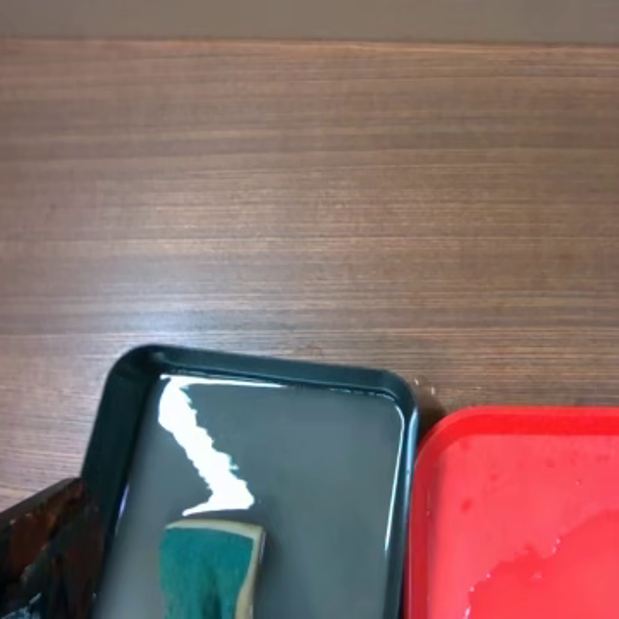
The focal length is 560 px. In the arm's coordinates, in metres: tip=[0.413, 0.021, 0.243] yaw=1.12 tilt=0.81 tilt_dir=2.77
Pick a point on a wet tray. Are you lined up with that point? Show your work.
Wet tray: at (248, 439)
Spot straight below the gripper: (409, 515)
Error right in the image ≈ -0.101 m
Error up in the image ≈ 0.045 m
Image right, in the arm's axes = (cos(yaw), sin(yaw)) = (cos(1.12), sin(1.12)) = (0.436, 0.900)
Image up, in the arm's axes = (-sin(yaw), cos(yaw)) = (-0.900, 0.436)
Move = error right × image right + error up × image up = -0.101 × (0.436, 0.900) + 0.045 × (-0.900, 0.436) = (-0.085, -0.071) m
Target = tip + move = (0.413, 0.021) + (-0.085, -0.071) = (0.328, -0.050) m
Length of the move = √((-0.085)² + (-0.071)²) = 0.111 m
Lined up (within 0.02 m)? 0.111 ≥ 0.02, so no
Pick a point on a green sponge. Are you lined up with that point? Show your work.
Green sponge: at (210, 549)
Spot straight below the gripper: (409, 515)
Error right in the image ≈ -0.108 m
Error up in the image ≈ -0.018 m
Image right, in the arm's axes = (cos(yaw), sin(yaw)) = (cos(1.12), sin(1.12)) = (0.436, 0.900)
Image up, in the arm's axes = (-sin(yaw), cos(yaw)) = (-0.900, 0.436)
Move = error right × image right + error up × image up = -0.108 × (0.436, 0.900) + (-0.018) × (-0.900, 0.436) = (-0.031, -0.105) m
Target = tip + move = (0.413, 0.021) + (-0.031, -0.105) = (0.382, -0.084) m
Length of the move = √((-0.031)² + (-0.105)²) = 0.109 m
Lined up (within 0.02 m)? 0.109 ≥ 0.02, so no
